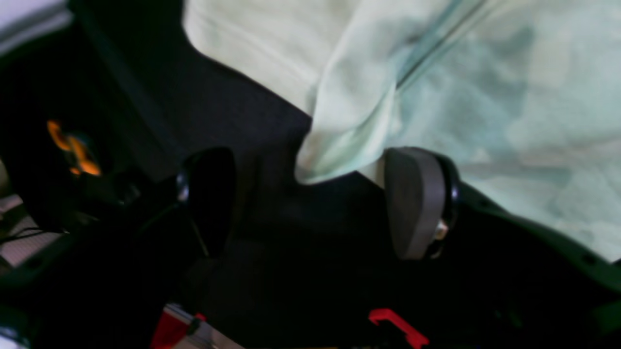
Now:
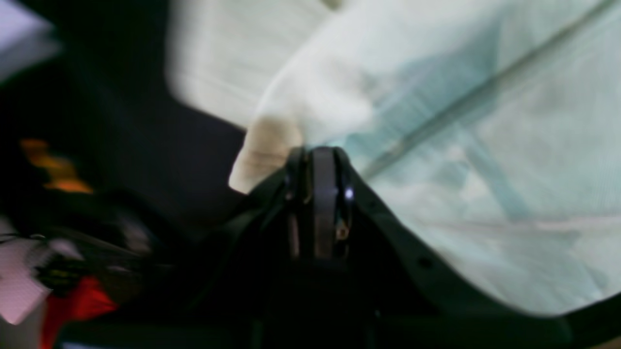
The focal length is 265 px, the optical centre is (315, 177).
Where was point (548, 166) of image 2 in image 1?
[582, 71]
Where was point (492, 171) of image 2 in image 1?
[512, 89]
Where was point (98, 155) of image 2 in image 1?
[109, 133]
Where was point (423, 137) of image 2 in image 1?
[428, 54]
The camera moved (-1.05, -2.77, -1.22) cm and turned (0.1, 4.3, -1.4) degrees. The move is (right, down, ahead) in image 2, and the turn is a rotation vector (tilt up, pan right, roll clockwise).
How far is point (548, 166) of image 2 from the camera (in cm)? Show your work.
In image 1: (582, 71)
Lens distortion: small
With the camera's turn undone = (582, 71) rotated by (-0.1, -4.3, 1.4) degrees = (547, 85)
Parallax in y = 85 - 166 = -81 px
Pixels from centre = 85 - 177 = -92 px
Depth = (focal length · move down - pixels from centre · move ahead) / parallax = (265 · (-2.77) - (-92) · (-1.22)) / (-81) = (-734.05 - 112.24) / (-81) = -846.29 / (-81) = 10.4 cm
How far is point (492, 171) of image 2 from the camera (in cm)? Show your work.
In image 1: (512, 89)
Lens distortion: small
With the camera's turn undone = (512, 89) rotated by (-0.1, -4.3, 1.4) degrees = (485, 98)
Parallax in y = 98 - 171 = -73 px
Pixels from centre = 98 - 177 = -79 px
Depth = (focal length · move down - pixels from centre · move ahead) / parallax = (265 · (-2.77) - (-79) · (-1.22)) / (-73) = (-734.05 - 96.38) / (-73) = -830.43 / (-73) = 11.4 cm
